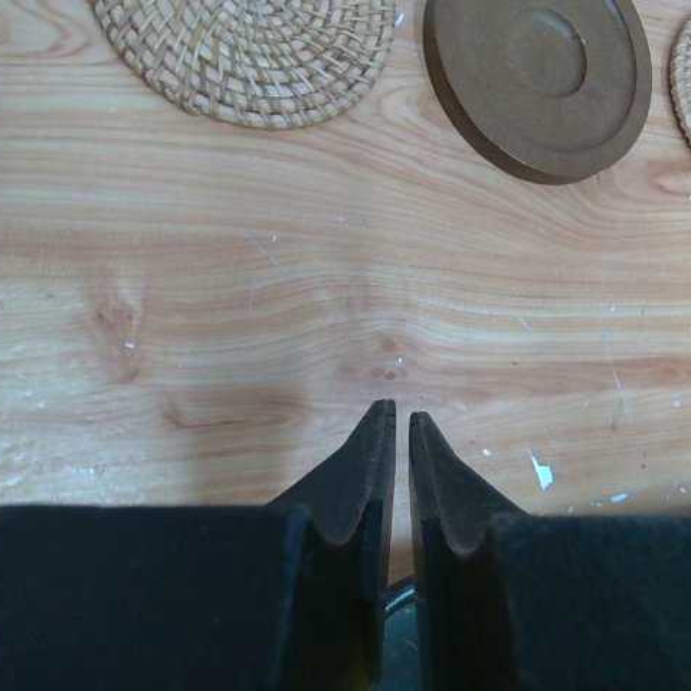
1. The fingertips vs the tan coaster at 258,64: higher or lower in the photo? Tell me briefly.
In the photo, the fingertips appear lower than the tan coaster at 258,64.
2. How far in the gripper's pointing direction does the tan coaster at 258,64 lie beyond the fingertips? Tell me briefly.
The tan coaster at 258,64: 0.117m.
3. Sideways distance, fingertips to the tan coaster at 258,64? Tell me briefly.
0.052m left.
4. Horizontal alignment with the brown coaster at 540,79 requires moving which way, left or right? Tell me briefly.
Should be right.
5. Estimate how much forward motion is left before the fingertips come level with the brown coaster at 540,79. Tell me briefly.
0.160m.
